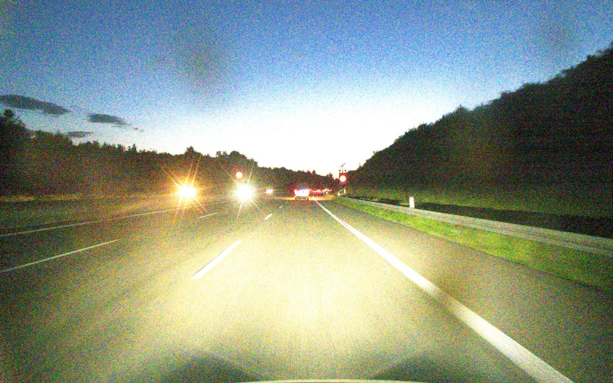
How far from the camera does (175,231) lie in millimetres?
18107

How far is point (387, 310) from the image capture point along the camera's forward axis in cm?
659

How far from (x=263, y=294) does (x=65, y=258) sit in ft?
18.8

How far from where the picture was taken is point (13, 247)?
12.9 metres

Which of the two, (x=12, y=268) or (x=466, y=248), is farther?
(x=466, y=248)

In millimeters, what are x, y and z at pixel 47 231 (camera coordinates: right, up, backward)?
(-8951, -1385, -17483)

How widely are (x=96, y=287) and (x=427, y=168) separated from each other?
158ft

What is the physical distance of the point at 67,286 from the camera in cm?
792

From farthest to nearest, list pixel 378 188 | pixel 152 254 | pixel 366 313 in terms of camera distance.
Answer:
pixel 378 188 > pixel 152 254 > pixel 366 313

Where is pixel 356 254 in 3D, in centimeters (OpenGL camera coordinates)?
(108, -152, -1237)

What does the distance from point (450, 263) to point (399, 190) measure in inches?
1646

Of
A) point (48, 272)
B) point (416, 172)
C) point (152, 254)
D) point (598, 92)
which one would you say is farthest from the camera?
point (416, 172)

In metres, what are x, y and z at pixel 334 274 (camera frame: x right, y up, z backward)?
(0.42, -1.49, -9.43)

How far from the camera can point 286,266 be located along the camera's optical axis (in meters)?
10.3

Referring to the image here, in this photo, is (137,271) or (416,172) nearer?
(137,271)

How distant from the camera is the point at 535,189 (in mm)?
23502

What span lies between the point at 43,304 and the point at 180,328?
7.73 feet

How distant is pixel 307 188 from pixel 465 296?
2562 inches

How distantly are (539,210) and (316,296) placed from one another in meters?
14.7

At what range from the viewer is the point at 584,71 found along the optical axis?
5128 centimetres

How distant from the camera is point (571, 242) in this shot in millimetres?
10423

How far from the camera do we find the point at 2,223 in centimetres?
1773

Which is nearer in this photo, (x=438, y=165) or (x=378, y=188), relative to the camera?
(x=438, y=165)
